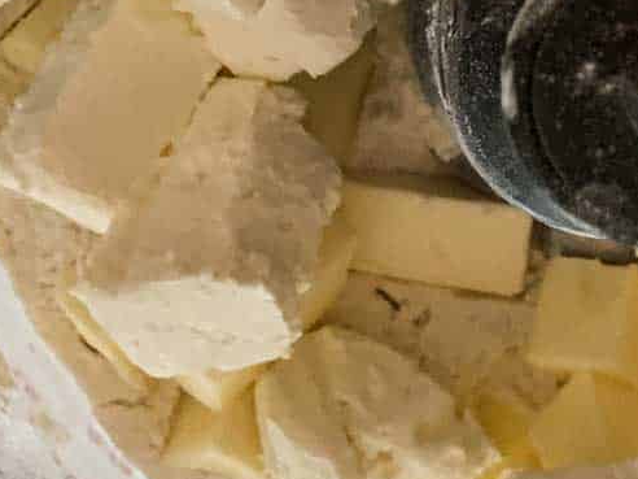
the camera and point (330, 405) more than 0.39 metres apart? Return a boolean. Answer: False
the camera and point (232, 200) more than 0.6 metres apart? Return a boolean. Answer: False
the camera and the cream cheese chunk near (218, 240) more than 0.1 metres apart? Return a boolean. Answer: True
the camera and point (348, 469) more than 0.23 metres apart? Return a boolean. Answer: True
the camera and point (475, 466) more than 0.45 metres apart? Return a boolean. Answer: False
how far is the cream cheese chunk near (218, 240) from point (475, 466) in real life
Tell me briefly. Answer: The straight-line distance between point (475, 466) and the cream cheese chunk near (218, 240) is 0.045 metres.
